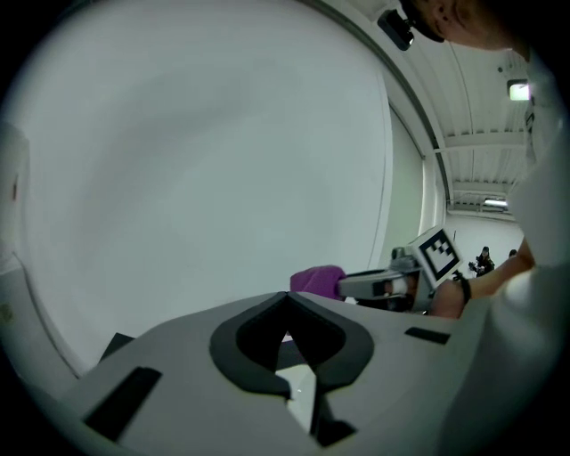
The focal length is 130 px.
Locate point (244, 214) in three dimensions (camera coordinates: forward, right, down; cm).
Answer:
(30.7, -9.6, -3.2)

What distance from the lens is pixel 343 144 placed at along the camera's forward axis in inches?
15.90

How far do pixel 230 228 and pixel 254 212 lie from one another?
68 mm

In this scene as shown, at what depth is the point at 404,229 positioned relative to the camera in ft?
3.762

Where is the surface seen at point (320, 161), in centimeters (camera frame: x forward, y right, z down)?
(37.3, 10.4, -20.0)

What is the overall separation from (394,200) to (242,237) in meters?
1.272

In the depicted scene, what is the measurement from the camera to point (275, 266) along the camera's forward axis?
1.167 feet

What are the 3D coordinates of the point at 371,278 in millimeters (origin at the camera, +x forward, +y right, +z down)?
(156, 116, 67)

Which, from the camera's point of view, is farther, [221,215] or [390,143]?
[390,143]

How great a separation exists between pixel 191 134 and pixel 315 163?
1.094 feet

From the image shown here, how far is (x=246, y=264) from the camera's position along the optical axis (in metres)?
0.322

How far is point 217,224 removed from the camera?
0.936 feet

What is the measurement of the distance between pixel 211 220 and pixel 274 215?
151 millimetres

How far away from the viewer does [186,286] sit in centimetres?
26.6

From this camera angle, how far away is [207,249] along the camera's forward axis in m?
0.281

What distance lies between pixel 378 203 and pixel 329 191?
31.2cm

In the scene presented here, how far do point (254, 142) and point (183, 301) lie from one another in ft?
1.415

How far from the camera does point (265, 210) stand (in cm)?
32.7

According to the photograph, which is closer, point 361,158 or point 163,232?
point 163,232

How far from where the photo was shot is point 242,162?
0.289 m

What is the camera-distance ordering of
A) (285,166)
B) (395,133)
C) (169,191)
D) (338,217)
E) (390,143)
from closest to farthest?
(169,191)
(285,166)
(338,217)
(390,143)
(395,133)

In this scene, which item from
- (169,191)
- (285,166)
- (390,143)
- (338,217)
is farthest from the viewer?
(390,143)

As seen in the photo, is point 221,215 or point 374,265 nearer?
point 221,215
